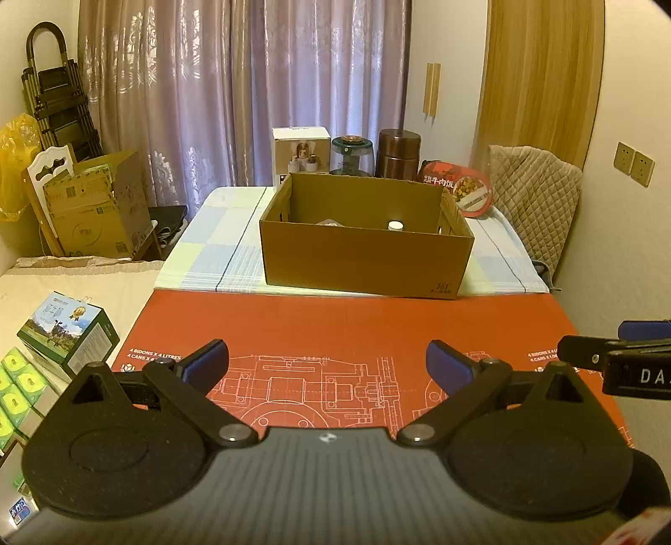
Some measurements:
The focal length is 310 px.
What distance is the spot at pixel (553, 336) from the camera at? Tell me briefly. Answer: Approximately 435 mm.
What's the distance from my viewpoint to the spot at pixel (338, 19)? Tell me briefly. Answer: 1162 mm or so.
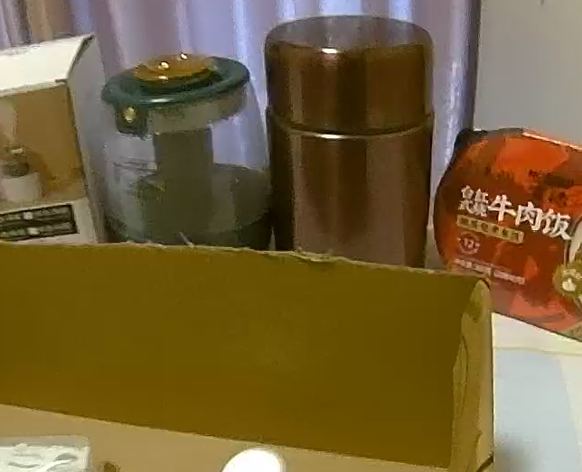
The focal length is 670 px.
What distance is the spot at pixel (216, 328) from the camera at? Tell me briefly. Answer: Approximately 330 mm.
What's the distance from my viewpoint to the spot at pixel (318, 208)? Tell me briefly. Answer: 450 mm or so.
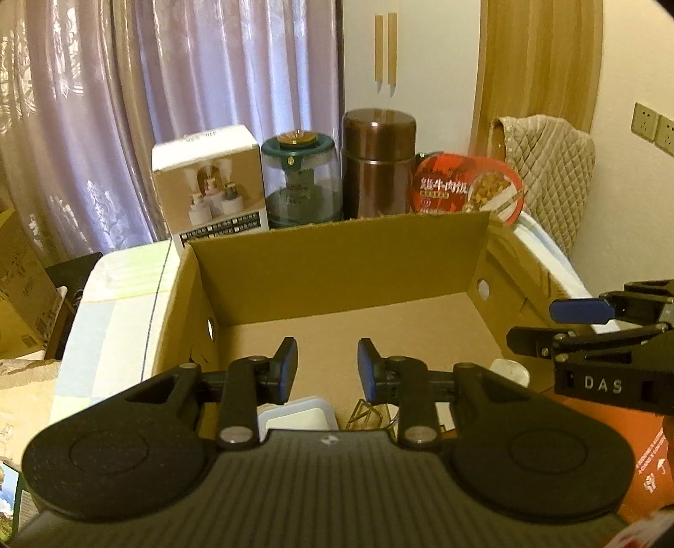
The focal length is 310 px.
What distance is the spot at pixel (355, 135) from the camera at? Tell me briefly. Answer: Approximately 401 mm.
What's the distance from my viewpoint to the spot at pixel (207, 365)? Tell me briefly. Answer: 271 mm or so.
